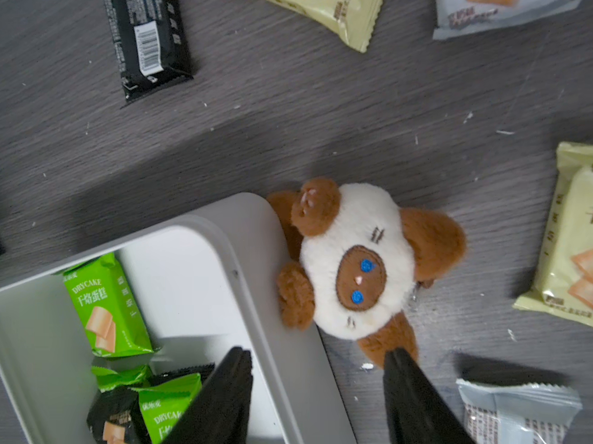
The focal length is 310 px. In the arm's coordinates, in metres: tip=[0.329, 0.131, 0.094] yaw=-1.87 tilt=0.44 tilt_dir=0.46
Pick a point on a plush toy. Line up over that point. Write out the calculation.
Plush toy: at (370, 248)
Spot straight below the gripper: (360, 290)
Gap right in the image ≈ 0.004 m
Gap up in the image ≈ 0.018 m
Image right, in the arm's axes = (cos(yaw), sin(yaw)) = (cos(-1.87), sin(-1.87)) = (-0.295, -0.956)
Image up, in the arm's axes = (-sin(yaw), cos(yaw)) = (0.956, -0.295)
Move = gap right · image right + gap up · image up = 0.004 · (-0.295, -0.956) + 0.018 · (0.956, -0.295) = (0.016, -0.009) m
Goal = tip + move = (0.329, 0.131) + (0.016, -0.009) = (0.345, 0.122) m
Distance to move = √(0.016² + (-0.009)²) = 0.018 m
Already lined up (within 0.02 m)? 0.018 < 0.02, so yes
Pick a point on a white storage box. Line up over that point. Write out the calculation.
White storage box: at (204, 263)
Spot straight below the gripper: (360, 290)
Gap right in the image ≈ -0.112 m
Gap up in the image ≈ -0.015 m, after correcting for the viewing angle (in raw pixels, the point is above the landing spot)
Image right, in the arm's axes = (cos(yaw), sin(yaw)) = (cos(-1.87), sin(-1.87)) = (-0.295, -0.956)
Image up, in the arm's axes = (-sin(yaw), cos(yaw)) = (0.956, -0.295)
Move = gap right · image right + gap up · image up = -0.112 · (-0.295, -0.956) + (-0.015) · (0.956, -0.295) = (0.019, 0.111) m
Goal = tip + move = (0.329, 0.131) + (0.019, 0.111) = (0.348, 0.242) m
Distance to move = √(0.019² + 0.111²) = 0.113 m
Already lined up (within 0.02 m)? 0.113 ≥ 0.02, so no
